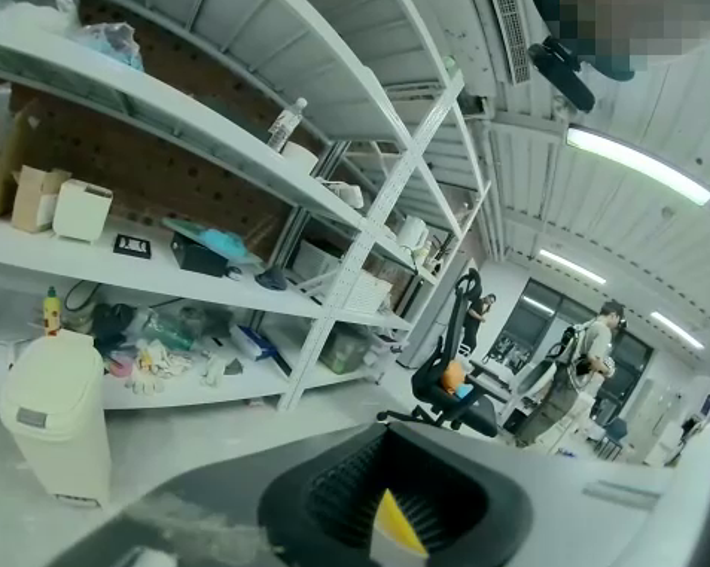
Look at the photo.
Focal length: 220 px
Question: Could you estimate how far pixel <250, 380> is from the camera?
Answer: 0.89 m

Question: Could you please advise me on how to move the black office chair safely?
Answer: Hold it by the backrest and roll it slowly on its wheels, keeping clear of the shelves.

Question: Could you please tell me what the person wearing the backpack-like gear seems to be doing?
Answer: Standing and looking down, perhaps handling something

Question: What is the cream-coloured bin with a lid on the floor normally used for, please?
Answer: Holding rubbish

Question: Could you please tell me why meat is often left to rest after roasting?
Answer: Resting lets the juices settle back through the meat, so it stays moist when carved.

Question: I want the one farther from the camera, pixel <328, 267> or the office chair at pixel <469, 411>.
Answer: pixel <328, 267>

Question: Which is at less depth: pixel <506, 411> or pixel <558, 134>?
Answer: pixel <558, 134>

